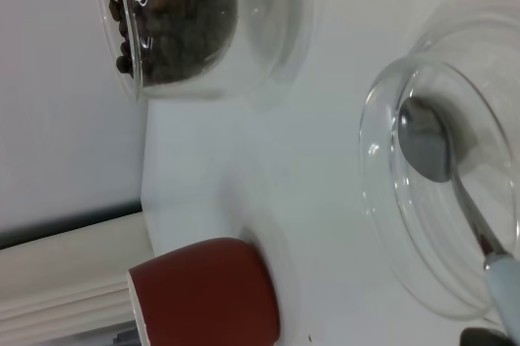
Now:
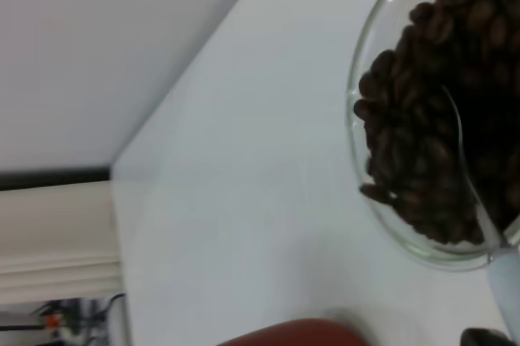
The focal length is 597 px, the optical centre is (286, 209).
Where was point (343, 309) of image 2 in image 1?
[247, 230]
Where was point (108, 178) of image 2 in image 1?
[141, 209]
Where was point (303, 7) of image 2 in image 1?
hidden
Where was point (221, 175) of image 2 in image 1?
[183, 165]
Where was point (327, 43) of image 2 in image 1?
hidden
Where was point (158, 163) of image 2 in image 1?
[157, 178]
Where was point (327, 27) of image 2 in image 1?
hidden
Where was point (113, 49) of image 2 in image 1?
[88, 84]
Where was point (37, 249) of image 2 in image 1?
[87, 279]
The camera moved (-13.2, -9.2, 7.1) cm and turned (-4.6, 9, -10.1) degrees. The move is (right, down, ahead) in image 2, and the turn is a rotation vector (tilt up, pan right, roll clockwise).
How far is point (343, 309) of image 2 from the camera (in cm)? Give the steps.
In image 1: (247, 230)
Lens distortion: small
With the camera's turn undone = (247, 230) rotated by (4.6, -9, 10.1) degrees = (153, 166)
Parallax in x = 153 - 343 = -190 px
Pixels from centre = 153 - 286 = -133 px
Depth = (focal length * move right - pixels from centre * move ahead) / parallax = (597 * (-13.2) - (-133) * 7.1) / (-190) = (-7880.4 - (-944.3)) / (-190) = -6936.1 / (-190) = 36.5 cm
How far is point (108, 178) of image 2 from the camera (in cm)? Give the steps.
In image 1: (141, 209)
Lens distortion: small
With the camera's turn undone = (141, 209) rotated by (4.6, -9, 10.1) degrees = (43, 124)
Parallax in x = 43 - 108 = -65 px
Pixels from centre = 43 - 286 = -243 px
Depth = (focal length * move right - pixels from centre * move ahead) / parallax = (597 * (-13.2) - (-243) * 7.1) / (-65) = (-7880.4 - (-1725.3)) / (-65) = -6155.1 / (-65) = 94.7 cm
